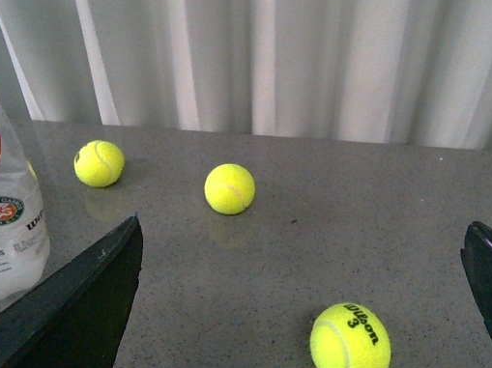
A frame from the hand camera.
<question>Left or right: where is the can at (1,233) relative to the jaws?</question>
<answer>left</answer>
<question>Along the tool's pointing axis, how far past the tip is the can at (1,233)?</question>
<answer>13.8 cm</answer>
